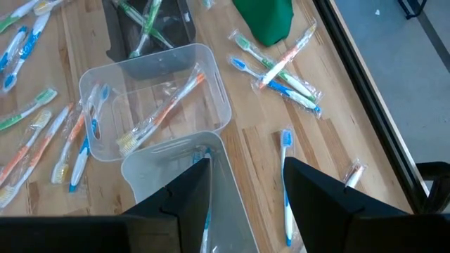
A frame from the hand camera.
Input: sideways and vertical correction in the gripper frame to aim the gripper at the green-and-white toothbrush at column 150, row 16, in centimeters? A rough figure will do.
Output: Move the gripper 16 centimeters to the left and 10 centimeters up.
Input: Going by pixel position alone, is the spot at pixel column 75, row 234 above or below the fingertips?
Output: In the picture, the spot at pixel column 75, row 234 is below the fingertips.
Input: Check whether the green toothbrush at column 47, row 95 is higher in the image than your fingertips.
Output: Yes.
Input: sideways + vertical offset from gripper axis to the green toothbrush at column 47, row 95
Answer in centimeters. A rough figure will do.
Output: In the gripper frame, pointing the fingers straight at the green toothbrush at column 47, row 95 calls for a shift of 33 centimeters to the left and 3 centimeters down.
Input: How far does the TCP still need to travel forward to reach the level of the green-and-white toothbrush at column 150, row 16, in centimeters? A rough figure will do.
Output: About 38 centimeters along the axis.
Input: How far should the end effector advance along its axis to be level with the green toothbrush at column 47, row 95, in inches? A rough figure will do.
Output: Looks like 11 inches.
